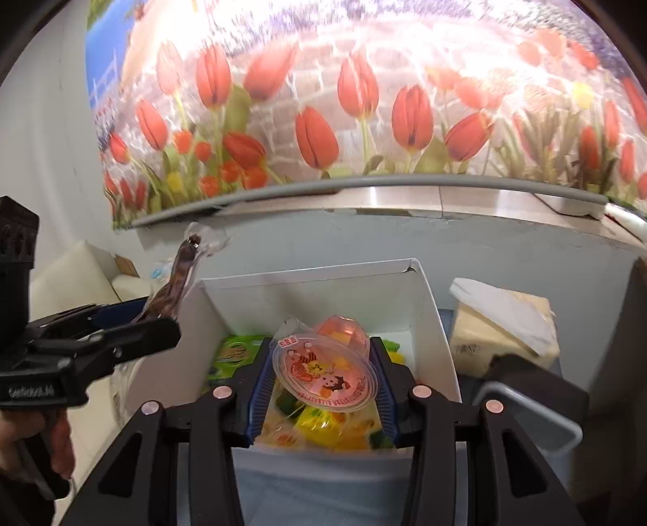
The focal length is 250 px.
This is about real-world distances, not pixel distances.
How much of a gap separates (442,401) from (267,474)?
238 millimetres

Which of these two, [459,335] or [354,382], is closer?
[354,382]

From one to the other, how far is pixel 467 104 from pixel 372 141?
15.3cm

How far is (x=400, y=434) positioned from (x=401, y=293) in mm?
246

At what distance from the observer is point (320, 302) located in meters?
0.313

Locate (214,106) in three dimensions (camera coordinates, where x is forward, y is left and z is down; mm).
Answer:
(346, 188, -278)

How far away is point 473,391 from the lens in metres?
0.227

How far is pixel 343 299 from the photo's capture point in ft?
1.008

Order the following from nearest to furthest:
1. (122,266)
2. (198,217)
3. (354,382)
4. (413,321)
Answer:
(354,382)
(413,321)
(198,217)
(122,266)

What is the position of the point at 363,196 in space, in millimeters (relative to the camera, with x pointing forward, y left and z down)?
(440, -73, -120)

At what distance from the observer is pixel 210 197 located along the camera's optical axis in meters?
0.454

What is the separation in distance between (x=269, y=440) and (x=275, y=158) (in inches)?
15.50

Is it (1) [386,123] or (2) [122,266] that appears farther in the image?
(2) [122,266]

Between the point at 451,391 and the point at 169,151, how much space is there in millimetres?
602

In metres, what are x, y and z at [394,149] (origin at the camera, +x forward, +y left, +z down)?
(0.326, -0.102, -0.164)

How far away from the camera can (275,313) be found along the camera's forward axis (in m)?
0.330

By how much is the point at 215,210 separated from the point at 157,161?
7.53 inches

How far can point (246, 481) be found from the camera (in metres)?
0.182

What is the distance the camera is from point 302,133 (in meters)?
0.346

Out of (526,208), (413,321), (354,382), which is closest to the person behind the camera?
(354,382)

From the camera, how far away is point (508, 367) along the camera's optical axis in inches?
7.09

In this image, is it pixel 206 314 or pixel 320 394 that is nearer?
pixel 320 394

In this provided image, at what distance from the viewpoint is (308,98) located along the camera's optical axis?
31.0 centimetres
